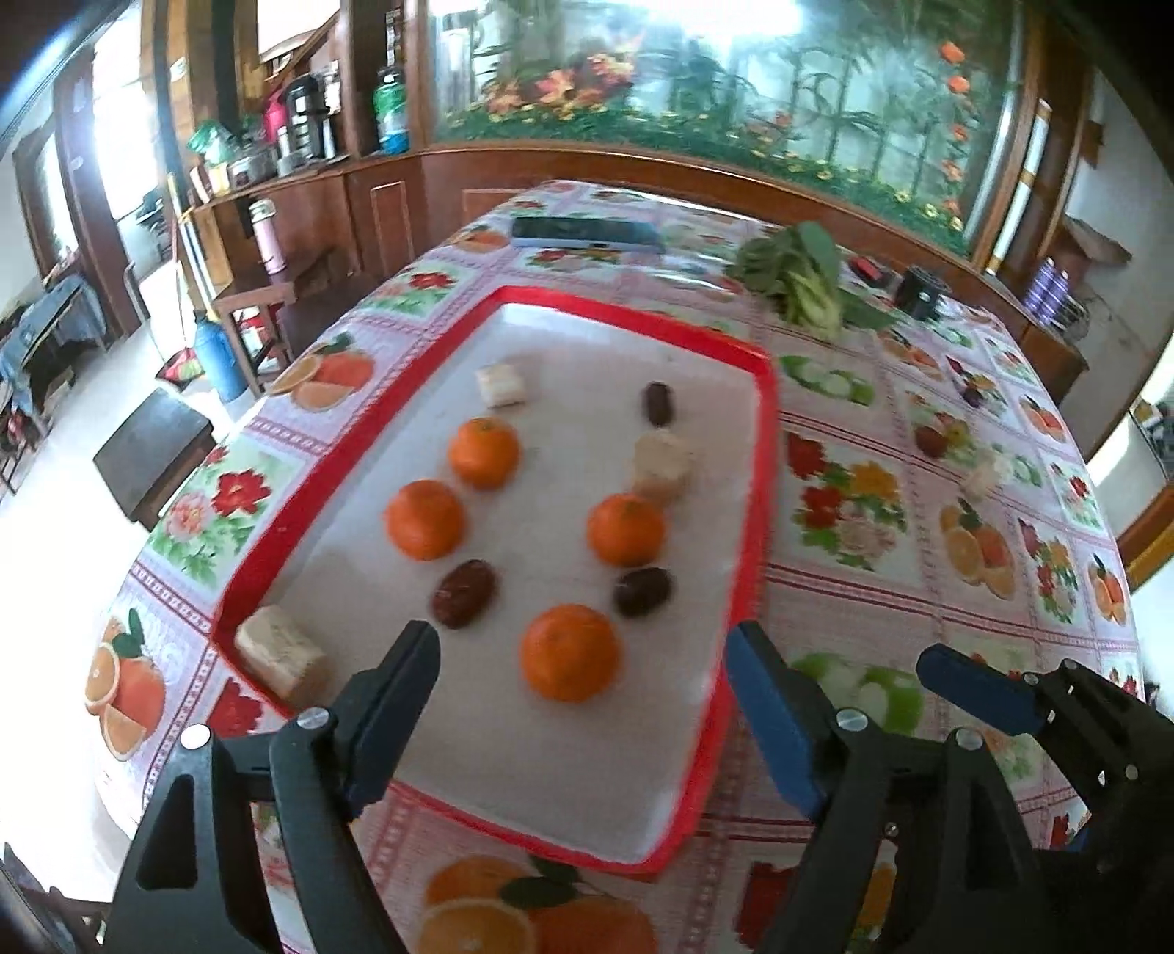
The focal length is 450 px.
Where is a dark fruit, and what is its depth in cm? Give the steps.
Pixel: (642, 591)
Edge pixels: (613, 598), (672, 585)
Span in the image = sqrt((672 - 613)^2 + (598 - 585)^2) = 60 px
Actual span: about 2.5 cm
Distance = focal length * actual span / span in the image = 450 * 2.5 / 60 = 18.8 cm
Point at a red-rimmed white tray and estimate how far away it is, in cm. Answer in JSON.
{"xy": [601, 783], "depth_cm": 14.6}
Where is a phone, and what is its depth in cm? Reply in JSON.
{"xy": [532, 230], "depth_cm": 41.2}
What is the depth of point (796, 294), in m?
0.346
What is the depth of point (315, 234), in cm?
107.3
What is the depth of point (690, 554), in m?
0.208
